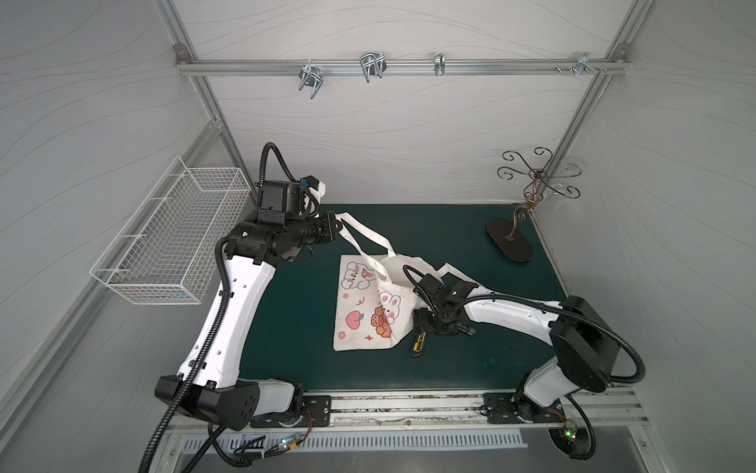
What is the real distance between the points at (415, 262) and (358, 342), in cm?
30.2
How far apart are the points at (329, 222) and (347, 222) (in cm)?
15.2
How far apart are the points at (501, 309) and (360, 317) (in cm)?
48.3
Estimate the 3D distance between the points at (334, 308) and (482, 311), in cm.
51.4
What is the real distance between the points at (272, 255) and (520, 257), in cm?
89.3
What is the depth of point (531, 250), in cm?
107.3
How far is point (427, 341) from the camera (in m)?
0.863
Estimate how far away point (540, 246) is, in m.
1.108
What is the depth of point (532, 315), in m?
0.502
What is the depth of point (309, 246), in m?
0.609
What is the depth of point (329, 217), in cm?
59.8
